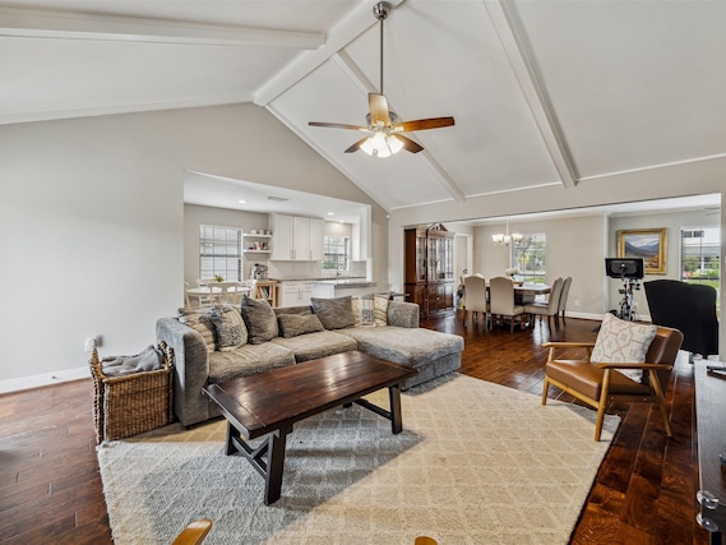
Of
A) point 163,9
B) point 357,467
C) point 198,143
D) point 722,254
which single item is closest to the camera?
point 357,467

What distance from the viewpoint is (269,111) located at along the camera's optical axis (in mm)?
4766

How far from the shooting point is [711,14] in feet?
7.28

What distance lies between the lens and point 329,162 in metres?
5.55

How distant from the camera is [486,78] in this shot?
10.7 feet

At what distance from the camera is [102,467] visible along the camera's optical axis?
2.08 metres

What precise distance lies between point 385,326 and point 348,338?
0.82m

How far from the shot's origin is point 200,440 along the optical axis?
2.34 metres

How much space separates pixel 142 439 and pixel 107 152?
9.75 ft

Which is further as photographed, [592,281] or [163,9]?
[592,281]

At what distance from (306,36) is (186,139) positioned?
1958 millimetres

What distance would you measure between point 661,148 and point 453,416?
352cm

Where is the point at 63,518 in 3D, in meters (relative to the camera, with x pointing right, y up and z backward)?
(-1.48, -1.22, -1.69)

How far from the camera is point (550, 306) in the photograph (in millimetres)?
5665

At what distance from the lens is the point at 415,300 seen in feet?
22.5

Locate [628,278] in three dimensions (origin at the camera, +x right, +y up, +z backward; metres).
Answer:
(4.65, -0.11, -5.52)

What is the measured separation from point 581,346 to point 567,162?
2331mm

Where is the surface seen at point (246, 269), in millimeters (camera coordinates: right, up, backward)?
(-2486, 59, -7200)

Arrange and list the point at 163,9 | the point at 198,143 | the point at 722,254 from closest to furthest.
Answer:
the point at 163,9
the point at 722,254
the point at 198,143

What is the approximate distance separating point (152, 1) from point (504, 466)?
3.75m

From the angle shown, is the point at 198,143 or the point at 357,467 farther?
the point at 198,143

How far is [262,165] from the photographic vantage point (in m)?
4.75

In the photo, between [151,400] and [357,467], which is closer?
[357,467]
